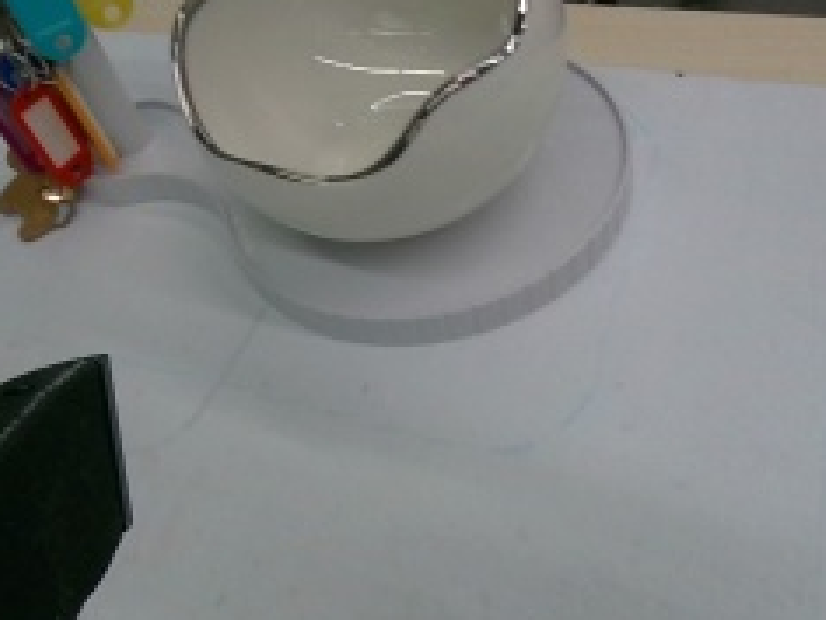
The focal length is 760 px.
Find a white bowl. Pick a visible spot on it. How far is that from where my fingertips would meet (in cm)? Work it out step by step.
Where the fingertips would meet: at (462, 397), depth ~ 11.2 cm
White bowl: at (369, 43), depth ~ 30.1 cm
Ahead = object depth - fingertip depth = 30.1 - 11.2 = 18.9 cm
Right of the fingertips ~ -2.2 cm
Down from the fingertips ~ -12.9 cm
Total distance = sqrt(ahead**2 + right**2 + down**2) = sqrt(18.9**2 + (-2.2)**2 + (-12.9)**2) = 23.0 cm
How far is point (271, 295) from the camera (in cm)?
29.0
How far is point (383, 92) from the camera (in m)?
0.304
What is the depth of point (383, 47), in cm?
30.2
